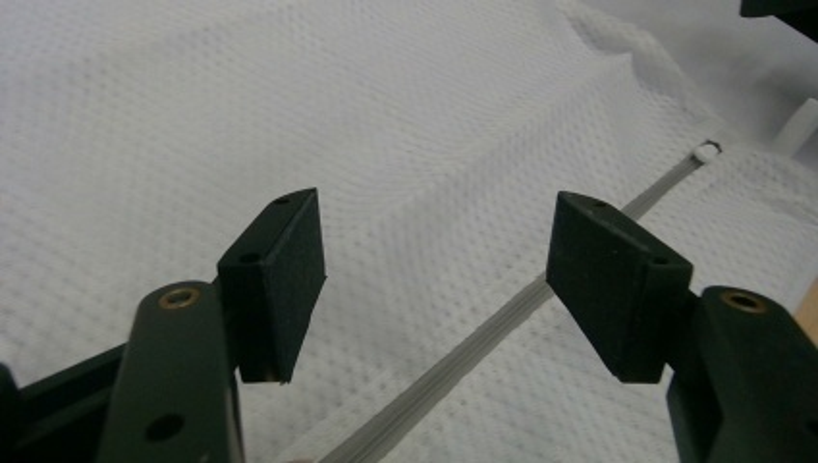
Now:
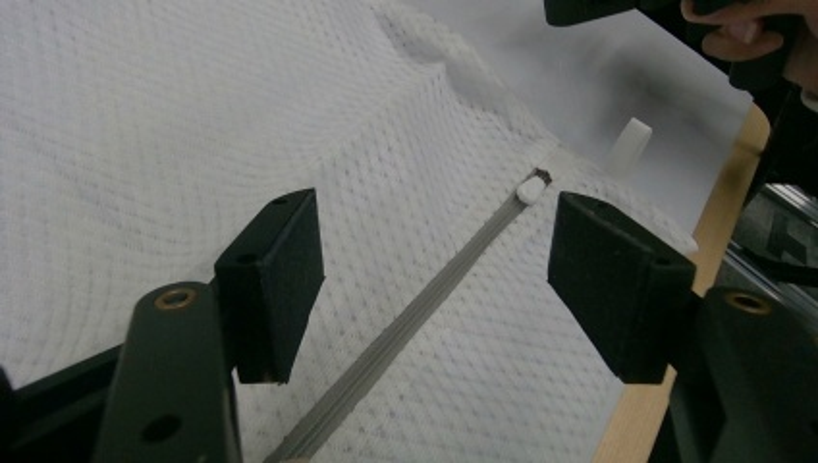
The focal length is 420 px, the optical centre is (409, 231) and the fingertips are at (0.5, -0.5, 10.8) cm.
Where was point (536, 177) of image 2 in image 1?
[710, 145]
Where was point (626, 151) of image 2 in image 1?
[798, 129]
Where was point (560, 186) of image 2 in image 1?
[731, 154]
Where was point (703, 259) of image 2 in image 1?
out of view
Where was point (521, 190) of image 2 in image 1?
[700, 151]
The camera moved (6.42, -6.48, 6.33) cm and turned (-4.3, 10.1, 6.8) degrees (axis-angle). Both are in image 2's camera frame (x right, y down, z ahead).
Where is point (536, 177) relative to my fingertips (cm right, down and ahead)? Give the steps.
Same point in image 1: (710, 145)
Lens distortion: small
Corrected for the turn = (710, 145) rotated by (4.3, -10.1, -6.8) degrees = (602, 93)
Parallax in y = 93 − 177 = -84 px
Pixels from centre = 93 − 231 = -138 px
Depth = (focal length × move down − pixels from centre × move ahead) / parallax = (420 × (-6.48) − (-138) × 6.33) / (-84) = (-2721.6 − (-873.54)) / (-84) = -1848.06 / (-84) = 22.0 cm
Right of the camera = (x − centre x) × depth / focal length = (536 − 409) × 22.0 / 420 = 6.7 cm
Down from the camera = (y − centre y) × depth / focal length = (177 − 231) × 22.0 / 420 = -2.8 cm
Offset = (right, down, depth) − fingertips = (6.7, -2.8, 22.0) − (0.5, -0.5, 10.8) = (6.2, -2.3, 11.2) cm
Would closing now pinch that exact spot? no
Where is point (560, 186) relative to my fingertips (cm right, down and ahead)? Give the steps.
Same point in image 1: (731, 154)
Lens distortion: small
Corrected for the turn = (731, 154) rotated by (4.3, -10.1, -6.8) degrees = (620, 100)
Parallax in y = 100 − 186 = -86 px
Pixels from centre = 100 − 231 = -131 px
Depth = (focal length × move down − pixels from centre × move ahead) / parallax = (420 × (-6.48) − (-131) × 6.33) / (-86) = (-2721.6 − (-829.23)) / (-86) = -1892.37 / (-86) = 22.0 cm
Right of the camera = (x − centre x) × depth / focal length = (560 − 409) × 22.0 / 420 = 7.9 cm
Down from the camera = (y − centre y) × depth / focal length = (186 − 231) × 22.0 / 420 = -2.4 cm
Offset = (right, down, depth) − fingertips = (7.9, -2.4, 22.0) − (0.5, -0.5, 10.8) = (7.4, -1.9, 11.2) cm
Would closing now pinch that exact spot? no
